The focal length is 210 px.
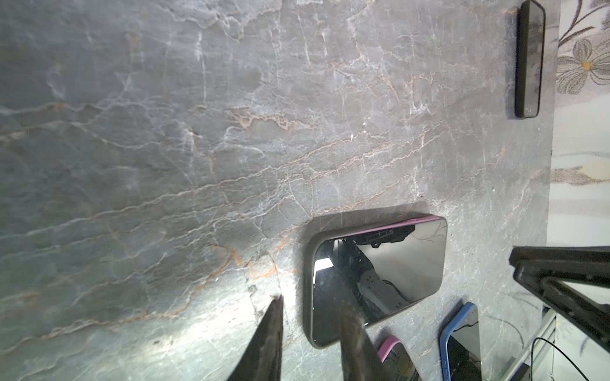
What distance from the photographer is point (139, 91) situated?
9.4cm

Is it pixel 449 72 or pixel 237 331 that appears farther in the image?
pixel 449 72

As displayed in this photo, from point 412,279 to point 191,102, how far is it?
0.209 meters

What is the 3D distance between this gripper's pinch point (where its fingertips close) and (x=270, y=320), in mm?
22

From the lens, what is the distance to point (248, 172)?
0.396 ft

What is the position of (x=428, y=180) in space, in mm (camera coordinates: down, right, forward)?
(-7, 116, 212)

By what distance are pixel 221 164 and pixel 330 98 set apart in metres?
0.083

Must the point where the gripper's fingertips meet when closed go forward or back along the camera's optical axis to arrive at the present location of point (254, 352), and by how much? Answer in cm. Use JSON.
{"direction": "back", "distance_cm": 2.9}

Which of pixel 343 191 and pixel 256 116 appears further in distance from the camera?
pixel 343 191

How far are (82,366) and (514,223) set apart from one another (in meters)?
0.495

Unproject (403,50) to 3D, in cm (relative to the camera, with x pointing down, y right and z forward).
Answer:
(-11.0, 7.8, 18.1)

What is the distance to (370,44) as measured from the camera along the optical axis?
0.531 ft

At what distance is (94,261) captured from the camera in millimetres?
90

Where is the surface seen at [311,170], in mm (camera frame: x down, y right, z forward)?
(-11, 0, 142)

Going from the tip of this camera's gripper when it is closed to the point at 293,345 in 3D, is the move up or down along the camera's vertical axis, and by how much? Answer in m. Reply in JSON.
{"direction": "down", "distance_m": 0.048}

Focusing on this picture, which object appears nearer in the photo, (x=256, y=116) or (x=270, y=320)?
(x=270, y=320)

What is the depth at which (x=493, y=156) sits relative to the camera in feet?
0.943

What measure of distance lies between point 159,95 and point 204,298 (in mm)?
97

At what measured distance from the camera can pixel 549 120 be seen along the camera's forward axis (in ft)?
1.361

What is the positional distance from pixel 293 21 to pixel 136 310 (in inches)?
6.53

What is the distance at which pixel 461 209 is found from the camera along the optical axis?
9.84 inches

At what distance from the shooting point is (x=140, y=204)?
9.6cm

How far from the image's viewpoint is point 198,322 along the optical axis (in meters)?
0.112

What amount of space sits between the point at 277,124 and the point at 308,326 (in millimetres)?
121

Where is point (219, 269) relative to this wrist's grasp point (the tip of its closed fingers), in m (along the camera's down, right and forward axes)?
(-0.010, -0.050, 0.021)

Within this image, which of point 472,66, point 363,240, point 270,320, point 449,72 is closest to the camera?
point 270,320

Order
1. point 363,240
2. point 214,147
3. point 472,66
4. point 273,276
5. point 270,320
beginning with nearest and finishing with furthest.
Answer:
point 270,320 < point 214,147 < point 273,276 < point 363,240 < point 472,66
